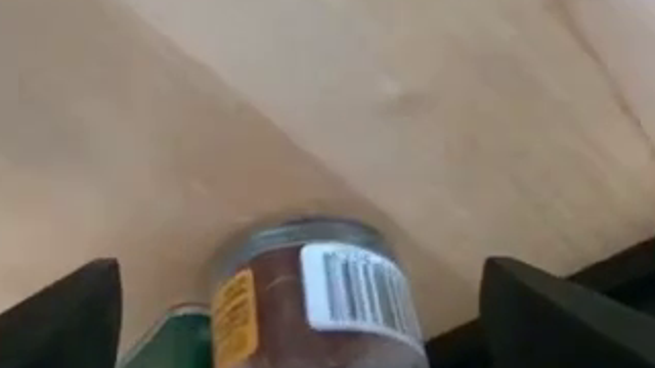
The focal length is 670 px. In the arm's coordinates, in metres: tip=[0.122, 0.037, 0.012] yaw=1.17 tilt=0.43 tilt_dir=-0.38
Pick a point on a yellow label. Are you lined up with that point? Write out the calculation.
Yellow label: at (236, 297)
Spot straight below the gripper: (299, 179)
Gap right in the picture ≈ -0.012 m
Gap up in the picture ≈ -0.017 m
Picture right, in the arm's axes = (cos(yaw), sin(yaw)) = (cos(1.17), sin(1.17)) = (0.390, 0.921)
Picture up, in the arm's axes = (-sin(yaw), cos(yaw)) = (-0.921, 0.390)
Move = gap right · picture right + gap up · picture up = -0.012 · (0.390, 0.921) + (-0.017) · (-0.921, 0.390) = (0.011, -0.018) m
New position = tip + move = (0.122, 0.037) + (0.011, -0.018) = (0.133, 0.019) m
Distance to move = √(0.011² + (-0.018)²) = 0.021 m
Lined up (within 0.02 m)? 0.021 ≥ 0.02, so no
